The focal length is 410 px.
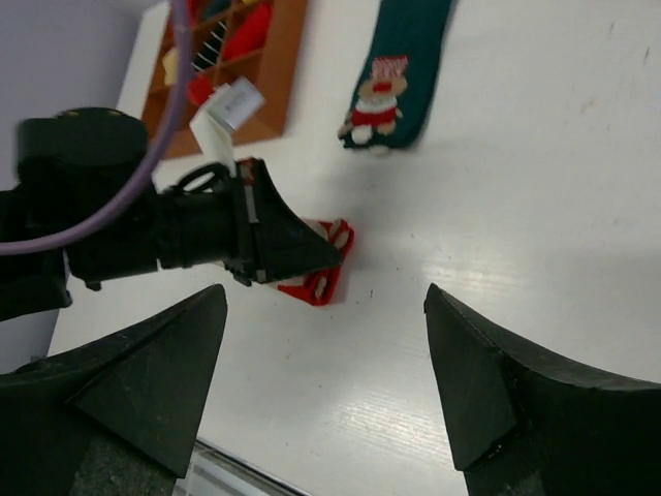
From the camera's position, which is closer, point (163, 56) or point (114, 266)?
point (114, 266)

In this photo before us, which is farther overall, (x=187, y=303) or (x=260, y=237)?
(x=260, y=237)

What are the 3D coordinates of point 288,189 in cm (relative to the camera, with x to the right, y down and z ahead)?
(-5.7, -6.4, 45.9)

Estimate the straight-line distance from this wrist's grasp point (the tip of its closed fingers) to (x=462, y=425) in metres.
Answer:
0.065

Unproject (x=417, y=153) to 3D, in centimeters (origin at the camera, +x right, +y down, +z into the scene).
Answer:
(7.2, -8.5, 37.3)

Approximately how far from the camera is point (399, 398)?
32.9cm

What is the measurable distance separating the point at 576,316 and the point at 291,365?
0.827 feet

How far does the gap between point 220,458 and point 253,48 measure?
476 millimetres

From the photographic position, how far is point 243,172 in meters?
0.303

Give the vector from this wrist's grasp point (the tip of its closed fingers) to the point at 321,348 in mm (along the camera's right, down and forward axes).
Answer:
(-11, 78, 234)

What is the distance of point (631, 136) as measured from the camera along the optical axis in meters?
0.277

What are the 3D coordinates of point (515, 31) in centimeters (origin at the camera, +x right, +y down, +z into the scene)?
(15.2, -18.5, 34.6)

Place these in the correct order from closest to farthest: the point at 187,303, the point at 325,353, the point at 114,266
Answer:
the point at 187,303, the point at 114,266, the point at 325,353

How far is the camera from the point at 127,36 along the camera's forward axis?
0.848m

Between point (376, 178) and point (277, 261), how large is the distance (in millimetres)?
130

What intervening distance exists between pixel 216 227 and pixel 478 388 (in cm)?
24.9

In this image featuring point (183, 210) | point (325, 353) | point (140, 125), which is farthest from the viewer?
point (325, 353)

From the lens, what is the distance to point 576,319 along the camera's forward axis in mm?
271

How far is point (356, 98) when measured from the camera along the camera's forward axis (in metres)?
0.416

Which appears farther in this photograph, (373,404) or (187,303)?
(373,404)

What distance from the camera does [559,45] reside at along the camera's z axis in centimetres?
32.1

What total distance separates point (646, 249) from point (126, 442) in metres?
0.301

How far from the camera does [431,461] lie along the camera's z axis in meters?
0.303

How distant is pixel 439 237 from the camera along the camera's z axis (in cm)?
34.1

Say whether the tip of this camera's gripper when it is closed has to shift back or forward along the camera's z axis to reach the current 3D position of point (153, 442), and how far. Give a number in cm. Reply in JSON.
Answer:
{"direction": "back", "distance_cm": 5.7}

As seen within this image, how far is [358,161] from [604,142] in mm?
210

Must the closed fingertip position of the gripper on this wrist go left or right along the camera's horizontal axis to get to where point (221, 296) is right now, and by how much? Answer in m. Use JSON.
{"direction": "left", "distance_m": 0.036}
